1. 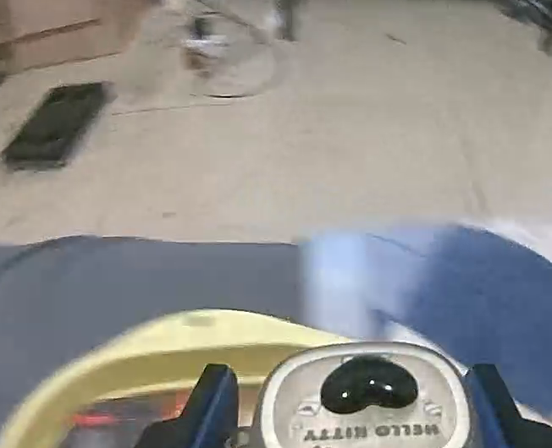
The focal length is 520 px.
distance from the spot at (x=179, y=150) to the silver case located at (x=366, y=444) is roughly 1136 millimetres
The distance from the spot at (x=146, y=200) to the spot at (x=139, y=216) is 44 millimetres.
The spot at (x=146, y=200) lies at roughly 1073 millimetres from the camera.
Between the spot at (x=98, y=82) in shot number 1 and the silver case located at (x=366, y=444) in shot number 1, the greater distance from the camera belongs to the spot at (x=98, y=82) in shot number 1.
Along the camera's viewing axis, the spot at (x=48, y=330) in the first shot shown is 323 millimetres out.
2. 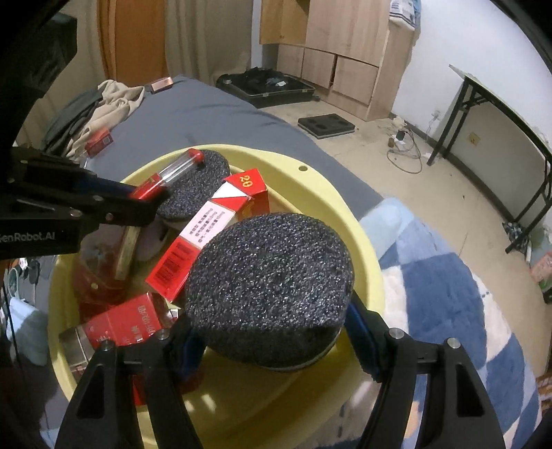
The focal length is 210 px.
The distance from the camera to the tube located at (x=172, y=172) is 145 millimetres.
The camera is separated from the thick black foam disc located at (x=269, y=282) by 79 millimetres.
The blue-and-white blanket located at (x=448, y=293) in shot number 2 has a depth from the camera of 131 millimetres.
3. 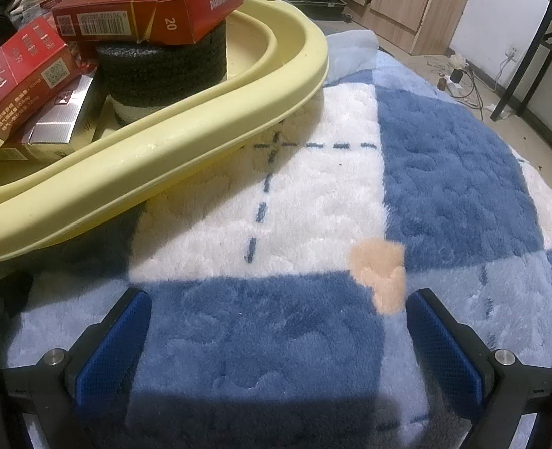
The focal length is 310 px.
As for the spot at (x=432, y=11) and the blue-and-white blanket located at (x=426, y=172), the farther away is the spot at (x=432, y=11).
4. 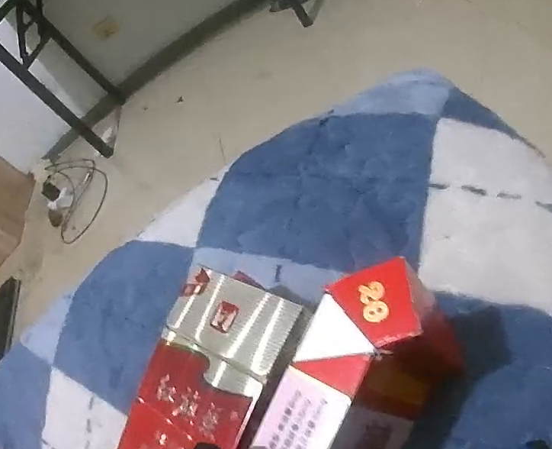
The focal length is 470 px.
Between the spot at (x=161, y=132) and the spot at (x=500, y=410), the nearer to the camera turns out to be the spot at (x=500, y=410).
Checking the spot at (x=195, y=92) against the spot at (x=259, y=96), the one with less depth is the spot at (x=259, y=96).
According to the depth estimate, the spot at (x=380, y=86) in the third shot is 169 millimetres from the camera.
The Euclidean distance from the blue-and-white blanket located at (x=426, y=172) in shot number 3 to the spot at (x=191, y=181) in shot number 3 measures 114 millimetres.
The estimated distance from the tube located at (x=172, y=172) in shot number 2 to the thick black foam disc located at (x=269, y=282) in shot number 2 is 123 millimetres.
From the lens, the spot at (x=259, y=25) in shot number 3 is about 175 millimetres away.
